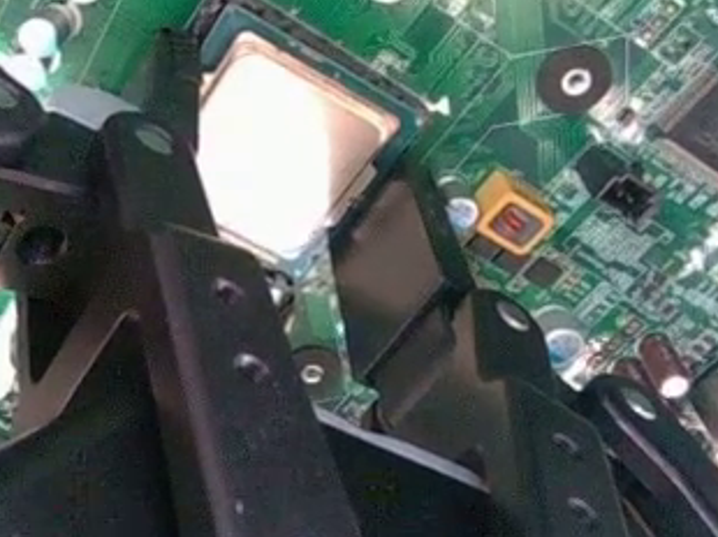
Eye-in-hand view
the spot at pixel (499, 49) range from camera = 151 mm.
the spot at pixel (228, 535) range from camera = 67 mm.
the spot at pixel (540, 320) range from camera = 183 mm.
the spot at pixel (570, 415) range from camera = 111 mm.
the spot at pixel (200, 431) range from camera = 74 mm.
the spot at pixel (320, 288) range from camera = 174 mm.
